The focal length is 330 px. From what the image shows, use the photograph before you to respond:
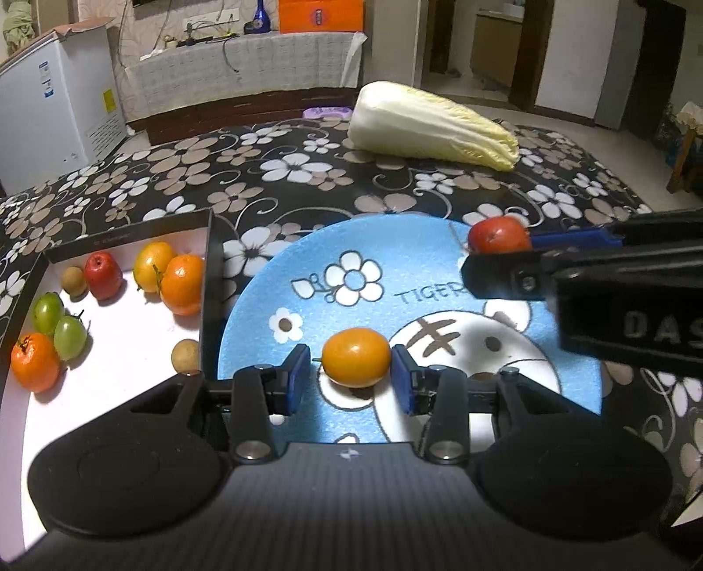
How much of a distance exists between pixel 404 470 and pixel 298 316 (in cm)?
14.9

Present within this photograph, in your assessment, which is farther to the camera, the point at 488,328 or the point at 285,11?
the point at 285,11

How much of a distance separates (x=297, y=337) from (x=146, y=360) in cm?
10.2

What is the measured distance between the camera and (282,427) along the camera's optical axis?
0.150m

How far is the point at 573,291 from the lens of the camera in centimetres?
6.2

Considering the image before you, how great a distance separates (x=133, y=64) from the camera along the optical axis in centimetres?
112.3

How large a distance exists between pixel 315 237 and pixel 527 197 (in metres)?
0.255

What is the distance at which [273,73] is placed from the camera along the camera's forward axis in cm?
137.4

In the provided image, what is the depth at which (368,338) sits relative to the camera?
148mm

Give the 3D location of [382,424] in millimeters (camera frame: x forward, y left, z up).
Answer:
(155, -16, -76)

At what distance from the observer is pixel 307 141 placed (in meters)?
0.397

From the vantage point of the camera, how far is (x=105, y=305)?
0.203m

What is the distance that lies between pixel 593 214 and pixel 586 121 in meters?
3.006

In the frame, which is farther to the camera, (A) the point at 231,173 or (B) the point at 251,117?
(B) the point at 251,117

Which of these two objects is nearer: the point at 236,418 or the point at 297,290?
the point at 236,418

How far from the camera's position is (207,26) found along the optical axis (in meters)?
1.380

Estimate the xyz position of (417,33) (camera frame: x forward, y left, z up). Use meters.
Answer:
(1.616, -0.417, 1.525)
